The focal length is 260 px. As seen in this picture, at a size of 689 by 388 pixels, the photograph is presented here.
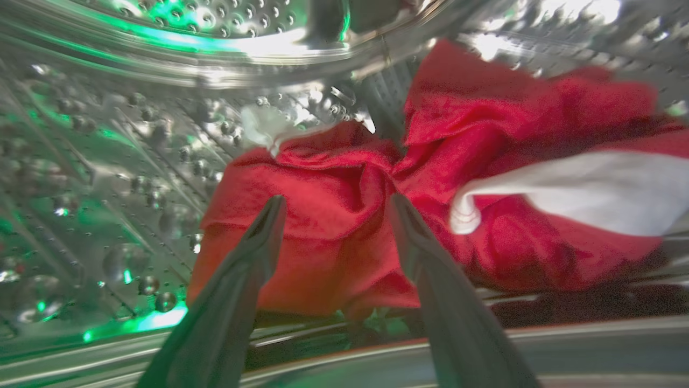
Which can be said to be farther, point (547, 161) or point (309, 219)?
point (309, 219)

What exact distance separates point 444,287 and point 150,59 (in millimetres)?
303

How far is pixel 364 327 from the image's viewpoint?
147 mm

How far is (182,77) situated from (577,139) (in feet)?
1.042

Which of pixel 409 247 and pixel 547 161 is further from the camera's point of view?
pixel 547 161

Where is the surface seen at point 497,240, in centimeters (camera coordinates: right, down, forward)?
(9.2, 3.2, 15.7)

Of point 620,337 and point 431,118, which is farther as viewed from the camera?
point 431,118

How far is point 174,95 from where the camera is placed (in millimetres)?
244

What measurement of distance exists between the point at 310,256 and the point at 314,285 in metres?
0.020

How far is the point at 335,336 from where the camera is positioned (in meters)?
0.145

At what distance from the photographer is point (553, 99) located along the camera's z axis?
0.148m

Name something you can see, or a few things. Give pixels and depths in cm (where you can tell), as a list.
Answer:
- clothes [500,113]: 14.9 cm
- white panel [592,188]
- steel drum [108,161]

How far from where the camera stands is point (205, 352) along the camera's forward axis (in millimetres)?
55

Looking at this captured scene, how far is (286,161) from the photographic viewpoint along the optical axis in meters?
0.189

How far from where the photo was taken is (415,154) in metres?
0.171

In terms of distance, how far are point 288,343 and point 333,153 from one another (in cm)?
12.1

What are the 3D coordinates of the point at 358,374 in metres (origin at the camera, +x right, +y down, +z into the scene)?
(0.008, 0.095, 0.132)

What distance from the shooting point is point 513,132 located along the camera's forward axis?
152 mm
